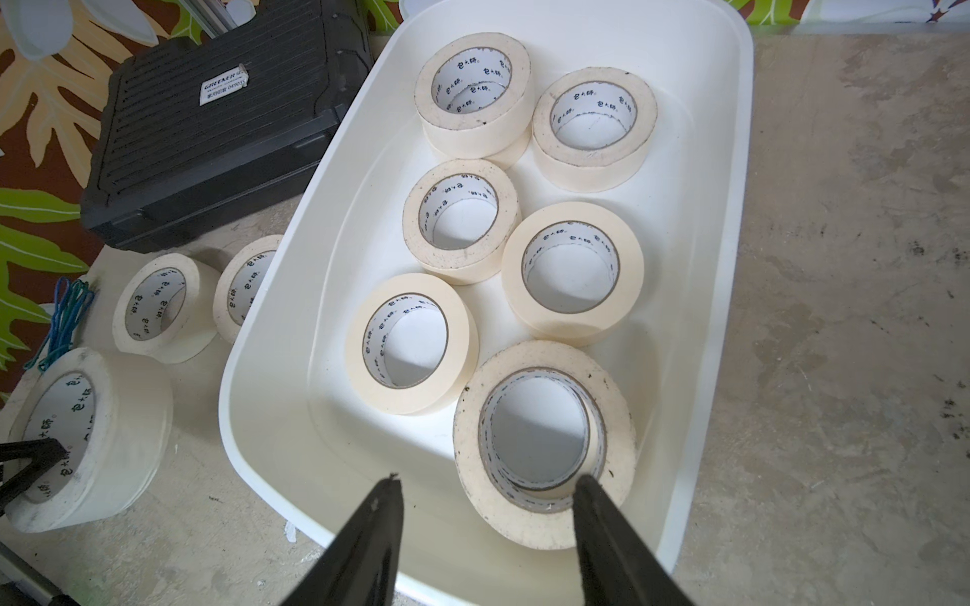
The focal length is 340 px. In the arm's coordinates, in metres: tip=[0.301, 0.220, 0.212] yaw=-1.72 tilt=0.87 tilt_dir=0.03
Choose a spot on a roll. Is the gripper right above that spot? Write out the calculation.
Roll: pixel (622, 435)
Going straight down, the gripper lands at: (535, 467)
Error right in the image ~ 0.058 m
Error up in the image ~ 0.020 m
Image right, in the arm's axes = (cos(yaw), sin(yaw)) = (cos(-1.72), sin(-1.72)) = (-0.149, -0.989)
Image up, in the arm's axes = (-sin(yaw), cos(yaw)) = (0.989, -0.149)
Move = error right * image right + error up * image up = 0.058 * (-0.149, -0.989) + 0.020 * (0.989, -0.149) = (0.011, -0.060) m
Goal = tip + move = (0.301, 0.220) + (0.011, -0.060) = (0.312, 0.160) m
Length of the move = sqrt(0.011**2 + (-0.060)**2) = 0.061 m
Lined up (within 0.02 m)? 0.061 >= 0.02, so no
